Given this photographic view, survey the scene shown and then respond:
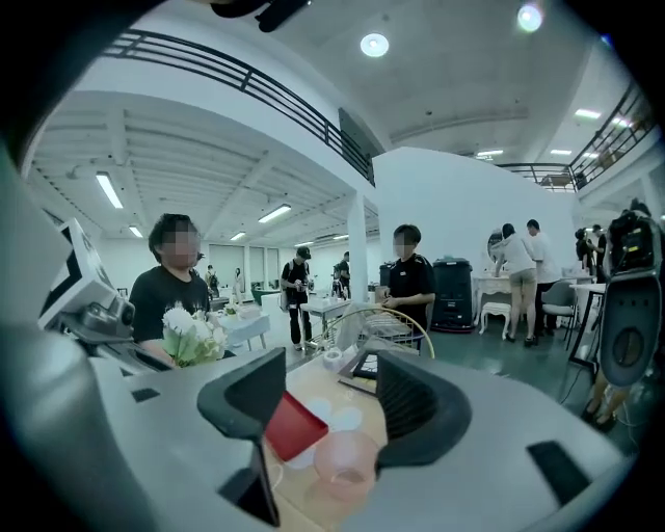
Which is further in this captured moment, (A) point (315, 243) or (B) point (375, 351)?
(A) point (315, 243)

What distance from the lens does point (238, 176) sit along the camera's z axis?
6.684 feet

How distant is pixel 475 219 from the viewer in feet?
6.853

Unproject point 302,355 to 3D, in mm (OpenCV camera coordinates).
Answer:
(-428, 1242, 2098)

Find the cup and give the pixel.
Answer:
[343, 462]

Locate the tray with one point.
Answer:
(293, 427)

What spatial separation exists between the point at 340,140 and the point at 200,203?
3025 millimetres

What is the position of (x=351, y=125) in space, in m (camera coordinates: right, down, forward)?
(0.517, -3.892, 3.308)

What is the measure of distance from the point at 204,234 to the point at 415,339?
5.619 metres

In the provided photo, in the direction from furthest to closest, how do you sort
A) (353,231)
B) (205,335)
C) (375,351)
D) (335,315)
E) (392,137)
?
1. (392,137)
2. (353,231)
3. (335,315)
4. (375,351)
5. (205,335)

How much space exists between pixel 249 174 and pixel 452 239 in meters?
3.480

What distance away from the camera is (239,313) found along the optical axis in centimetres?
159.8

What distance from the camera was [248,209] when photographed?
3.121m

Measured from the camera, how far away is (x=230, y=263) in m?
4.652

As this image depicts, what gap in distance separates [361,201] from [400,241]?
68.75 inches

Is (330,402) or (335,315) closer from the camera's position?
(330,402)

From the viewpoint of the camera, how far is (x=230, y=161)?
168.7 cm

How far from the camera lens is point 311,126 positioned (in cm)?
194.3

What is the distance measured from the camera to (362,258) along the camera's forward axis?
2552mm
